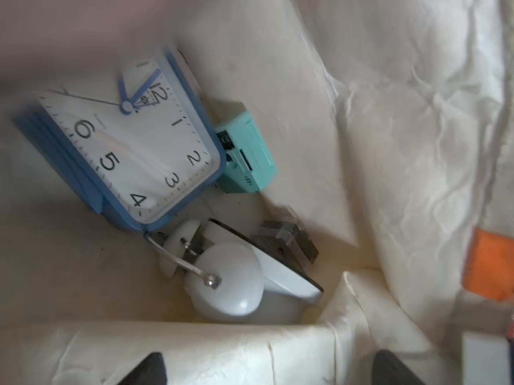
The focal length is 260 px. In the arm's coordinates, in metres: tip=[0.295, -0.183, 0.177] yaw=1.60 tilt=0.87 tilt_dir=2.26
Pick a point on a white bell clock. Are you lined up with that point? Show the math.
White bell clock: at (231, 287)
Spot straight below the gripper: (194, 322)
Gap right in the picture ≈ 0.023 m
Gap up in the picture ≈ 0.014 m
Picture right, in the arm's axes = (cos(yaw), sin(yaw)) = (cos(1.60), sin(1.60)) = (-0.029, 1.000)
Picture up, in the arm's axes = (-sin(yaw), cos(yaw)) = (-1.000, -0.029)
Move = gap right × picture right + gap up × picture up = 0.023 × (-0.029, 1.000) + 0.014 × (-1.000, -0.029) = (-0.015, 0.023) m
New position = tip + move = (0.295, -0.183) + (-0.015, 0.023) = (0.280, -0.160) m
Length of the move = √((-0.015)² + 0.023²) = 0.027 m
Lined up (within 0.02 m)? 0.027 ≥ 0.02, so no
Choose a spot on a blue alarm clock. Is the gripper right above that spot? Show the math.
Blue alarm clock: at (136, 153)
Spot straight below the gripper: (194, 322)
Gap right in the picture ≈ -0.009 m
Gap up in the picture ≈ 0.098 m
Picture right, in the arm's axes = (cos(yaw), sin(yaw)) = (cos(1.60), sin(1.60)) = (-0.029, 1.000)
Picture up, in the arm's axes = (-sin(yaw), cos(yaw)) = (-1.000, -0.029)
Move = gap right × picture right + gap up × picture up = -0.009 × (-0.029, 1.000) + 0.098 × (-1.000, -0.029) = (-0.098, -0.012) m
New position = tip + move = (0.295, -0.183) + (-0.098, -0.012) = (0.197, -0.195) m
Length of the move = √((-0.098)² + (-0.012)²) = 0.099 m
Lined up (within 0.02 m)? 0.099 ≥ 0.02, so no
